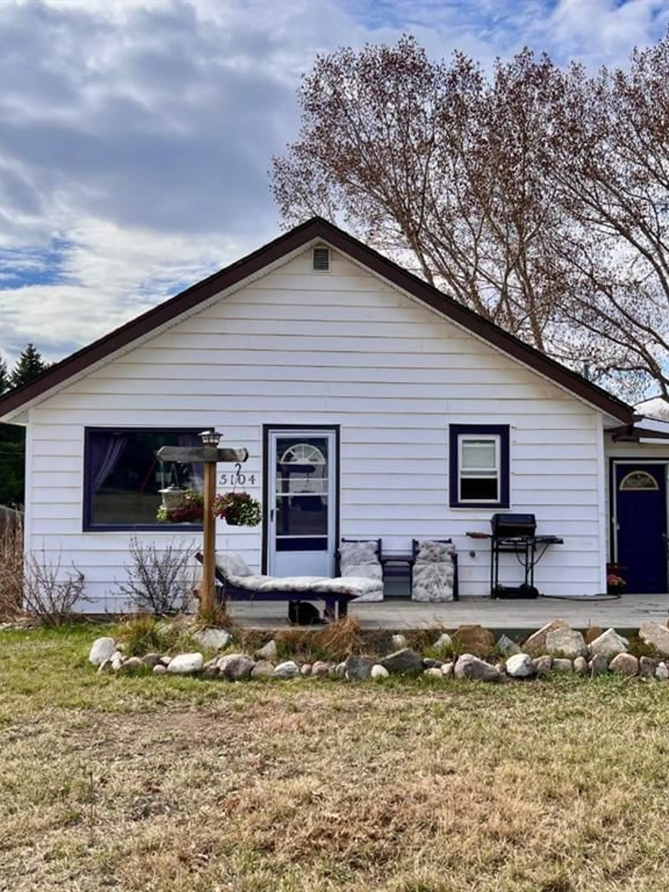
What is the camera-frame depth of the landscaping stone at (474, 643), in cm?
757.4
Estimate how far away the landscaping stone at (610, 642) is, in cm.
748.0
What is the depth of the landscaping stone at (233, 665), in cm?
709.4
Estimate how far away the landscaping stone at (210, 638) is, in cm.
763.3
